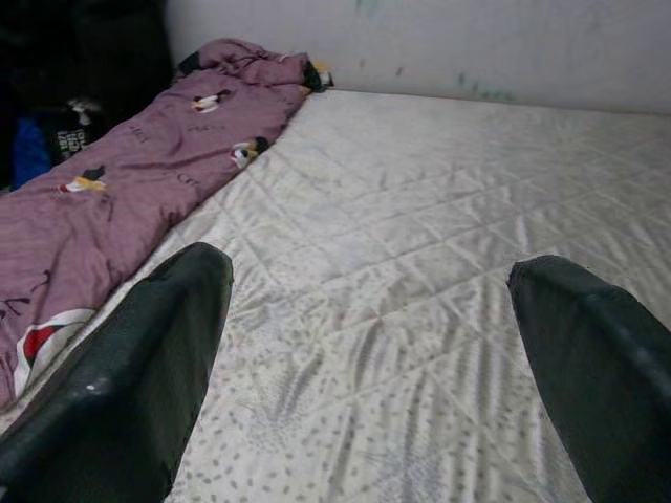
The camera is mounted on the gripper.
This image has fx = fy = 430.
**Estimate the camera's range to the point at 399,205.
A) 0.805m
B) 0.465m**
A

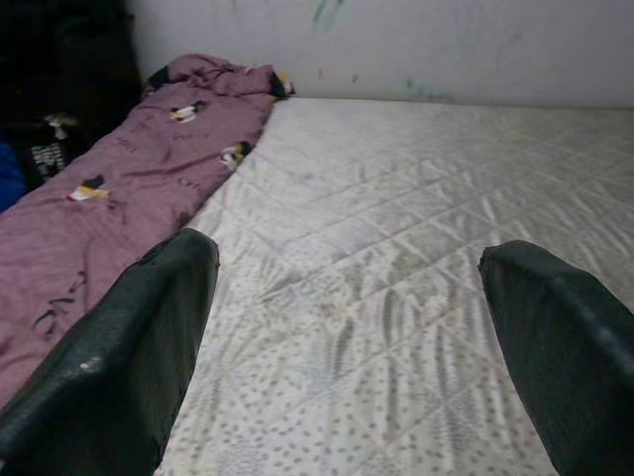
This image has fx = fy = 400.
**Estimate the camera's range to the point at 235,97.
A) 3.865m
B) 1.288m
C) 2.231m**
B

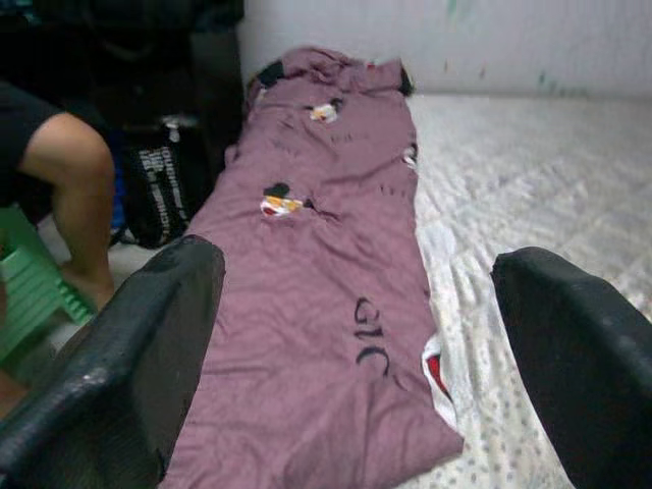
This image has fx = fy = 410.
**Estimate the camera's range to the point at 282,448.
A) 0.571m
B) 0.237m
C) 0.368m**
C

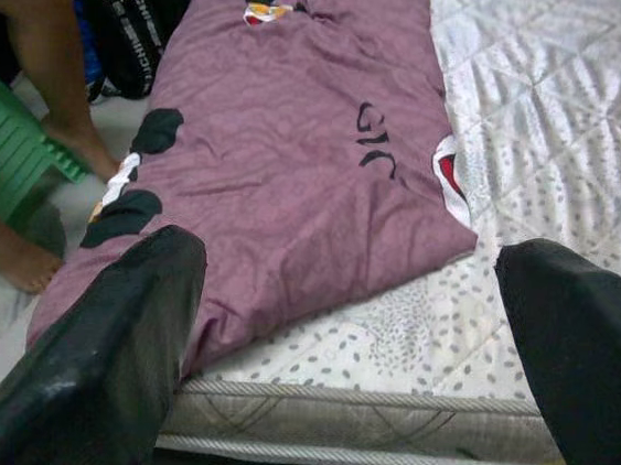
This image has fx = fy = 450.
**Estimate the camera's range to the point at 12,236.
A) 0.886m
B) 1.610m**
A

